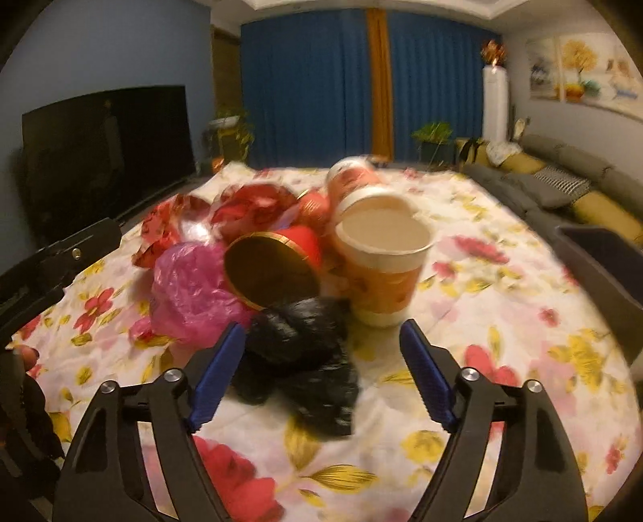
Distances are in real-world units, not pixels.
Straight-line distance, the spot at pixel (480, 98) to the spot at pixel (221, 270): 146 in.
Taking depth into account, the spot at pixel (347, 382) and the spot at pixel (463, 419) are 4 in apart.
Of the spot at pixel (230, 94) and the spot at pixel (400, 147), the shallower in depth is the spot at pixel (230, 94).
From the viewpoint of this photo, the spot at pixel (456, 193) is 19 in away.
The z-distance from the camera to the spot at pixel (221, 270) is 7 in.
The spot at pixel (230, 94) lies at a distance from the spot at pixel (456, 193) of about 121 in.
